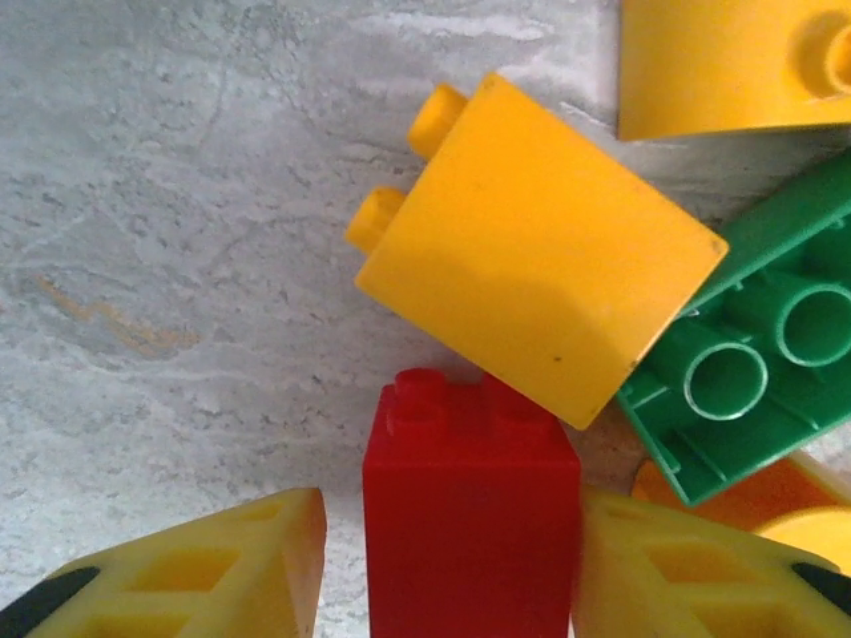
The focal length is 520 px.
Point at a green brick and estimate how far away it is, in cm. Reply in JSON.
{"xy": [758, 359], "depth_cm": 7.9}
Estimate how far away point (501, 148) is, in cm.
6.3
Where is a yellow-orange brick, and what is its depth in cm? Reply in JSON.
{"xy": [539, 253], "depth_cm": 6.6}
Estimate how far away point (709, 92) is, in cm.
7.7
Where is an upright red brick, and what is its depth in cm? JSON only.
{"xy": [472, 512], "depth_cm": 7.7}
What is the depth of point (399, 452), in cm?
7.8
